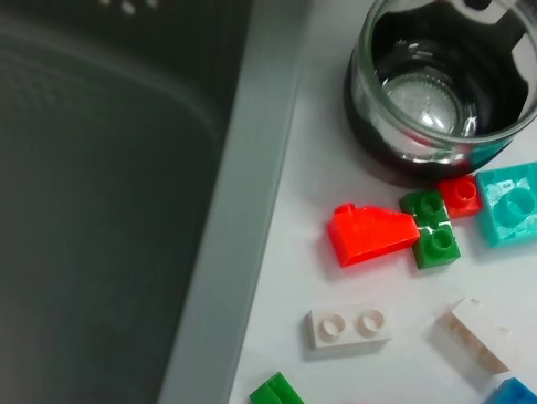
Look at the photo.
approx. length of the white block @ (357, 323):
0.032 m
approx. length of the red block @ (364, 232):
0.034 m
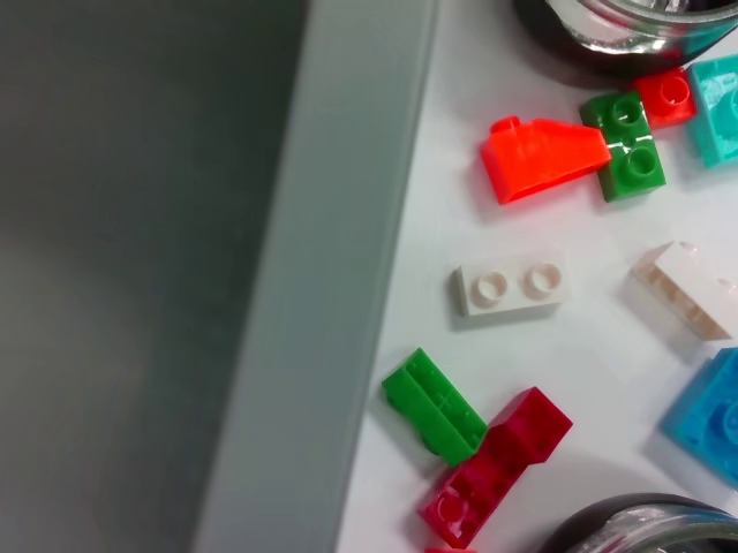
approx. length of the green block @ (419, 391):
0.032 m
approx. length of the red sloped block @ (534, 156):
0.033 m
